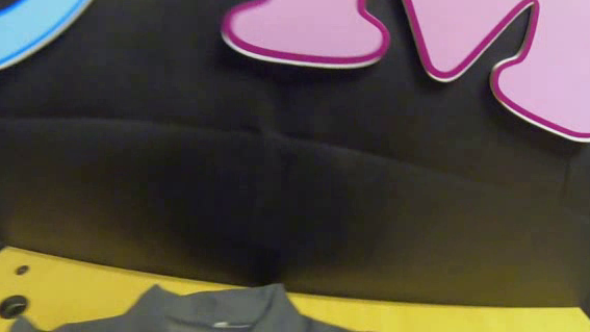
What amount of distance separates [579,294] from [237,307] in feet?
1.99

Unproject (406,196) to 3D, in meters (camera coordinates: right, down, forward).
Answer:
(0.106, 0.029, 0.306)

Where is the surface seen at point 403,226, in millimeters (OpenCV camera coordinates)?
(112, 67, 327)

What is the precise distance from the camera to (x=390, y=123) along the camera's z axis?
0.27 meters

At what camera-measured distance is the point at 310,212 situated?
1.052ft

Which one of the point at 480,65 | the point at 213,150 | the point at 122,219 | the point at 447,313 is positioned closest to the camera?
the point at 480,65

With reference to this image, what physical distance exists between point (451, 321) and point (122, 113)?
19.76 inches

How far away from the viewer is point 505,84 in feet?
0.75

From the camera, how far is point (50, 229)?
353mm

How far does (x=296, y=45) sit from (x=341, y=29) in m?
0.04

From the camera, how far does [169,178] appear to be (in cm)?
30.3

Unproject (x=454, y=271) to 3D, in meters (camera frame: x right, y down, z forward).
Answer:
(0.204, 0.141, 0.368)

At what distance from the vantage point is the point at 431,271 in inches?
14.48

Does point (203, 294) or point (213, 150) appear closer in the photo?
point (213, 150)

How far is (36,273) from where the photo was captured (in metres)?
0.37

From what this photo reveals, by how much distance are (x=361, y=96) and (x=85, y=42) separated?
235 mm

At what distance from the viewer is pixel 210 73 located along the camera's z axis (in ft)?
0.81

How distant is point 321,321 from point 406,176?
22.1cm

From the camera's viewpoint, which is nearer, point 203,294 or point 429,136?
point 429,136

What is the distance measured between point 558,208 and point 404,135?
230mm

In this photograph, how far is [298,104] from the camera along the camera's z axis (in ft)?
0.86

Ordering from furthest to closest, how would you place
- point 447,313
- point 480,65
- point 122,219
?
point 447,313
point 122,219
point 480,65

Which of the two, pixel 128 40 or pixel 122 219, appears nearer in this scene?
pixel 128 40
